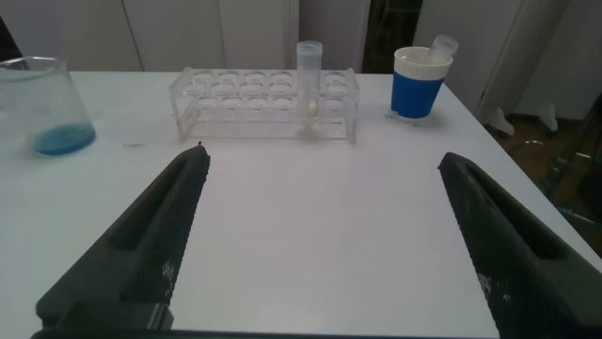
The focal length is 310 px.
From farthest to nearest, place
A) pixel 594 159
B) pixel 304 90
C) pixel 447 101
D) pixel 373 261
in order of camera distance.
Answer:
1. pixel 594 159
2. pixel 447 101
3. pixel 304 90
4. pixel 373 261

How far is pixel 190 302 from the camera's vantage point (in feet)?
0.787

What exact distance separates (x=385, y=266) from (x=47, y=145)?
1.374 feet

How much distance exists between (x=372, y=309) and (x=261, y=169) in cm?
19.8

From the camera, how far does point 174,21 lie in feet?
4.158

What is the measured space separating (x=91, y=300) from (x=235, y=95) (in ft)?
1.142

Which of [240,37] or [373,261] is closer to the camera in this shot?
[373,261]

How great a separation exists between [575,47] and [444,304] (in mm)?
1997

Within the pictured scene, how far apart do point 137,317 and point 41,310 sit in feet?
0.065

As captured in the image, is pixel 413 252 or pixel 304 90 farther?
pixel 304 90

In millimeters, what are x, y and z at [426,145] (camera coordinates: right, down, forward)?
(171, -37, 409)

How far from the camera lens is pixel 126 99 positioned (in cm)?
51.6

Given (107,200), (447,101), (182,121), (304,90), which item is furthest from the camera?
(447,101)

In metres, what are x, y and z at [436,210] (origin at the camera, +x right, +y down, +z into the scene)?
(0.143, 0.039, 0.316)

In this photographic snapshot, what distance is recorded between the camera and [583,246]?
282 mm

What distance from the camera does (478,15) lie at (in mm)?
1345

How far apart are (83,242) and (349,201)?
10.31 inches

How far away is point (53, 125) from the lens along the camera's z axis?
1.194ft

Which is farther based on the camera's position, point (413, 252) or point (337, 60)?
point (337, 60)

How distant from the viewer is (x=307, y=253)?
10.85 inches

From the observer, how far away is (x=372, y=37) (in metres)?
2.677

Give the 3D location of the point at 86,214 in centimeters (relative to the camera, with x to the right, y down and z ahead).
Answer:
(-21.9, 4.2, 31.1)

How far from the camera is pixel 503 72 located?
145.6 cm
